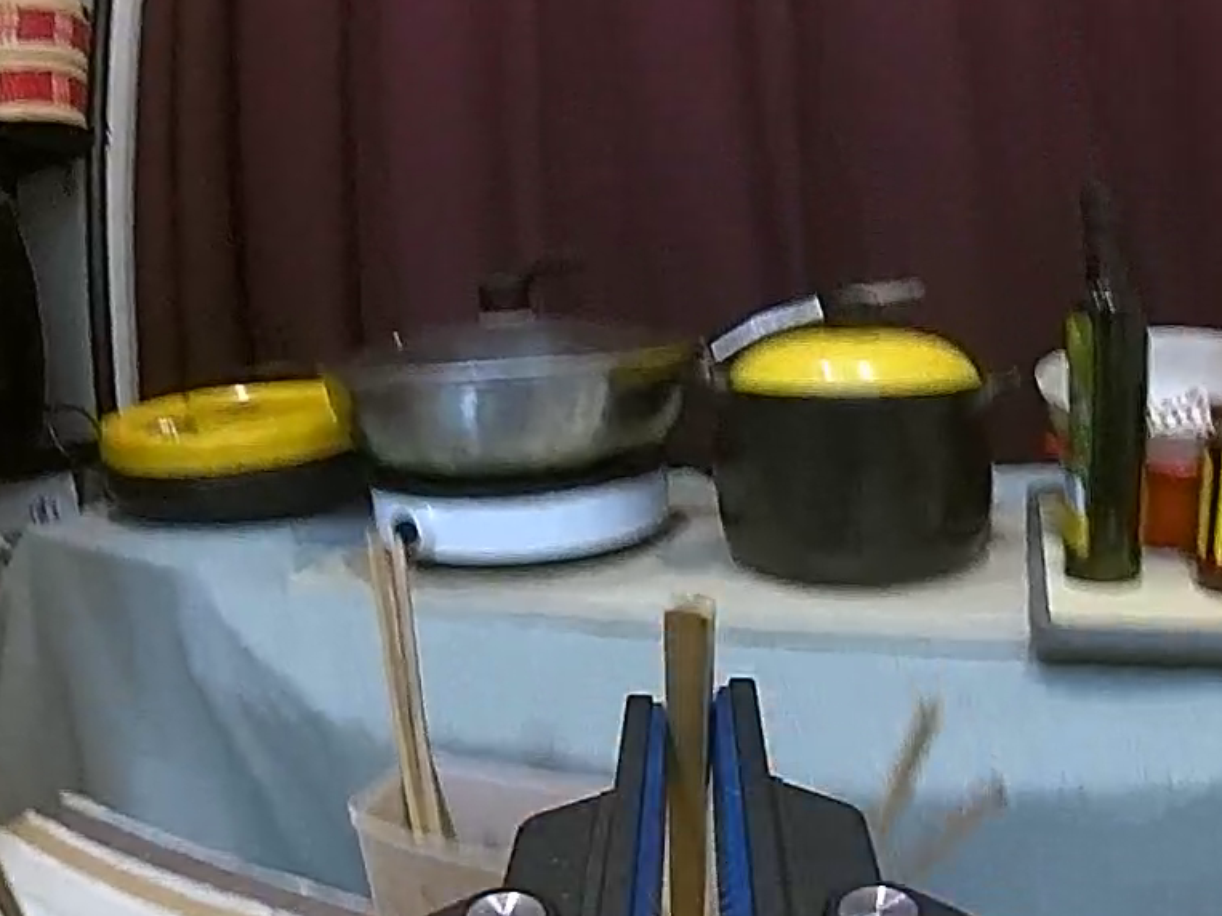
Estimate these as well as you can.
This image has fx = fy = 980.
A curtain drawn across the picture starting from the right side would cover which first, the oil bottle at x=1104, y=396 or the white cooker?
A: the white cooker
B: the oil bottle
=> B
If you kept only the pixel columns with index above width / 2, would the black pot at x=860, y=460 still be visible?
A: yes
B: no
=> A
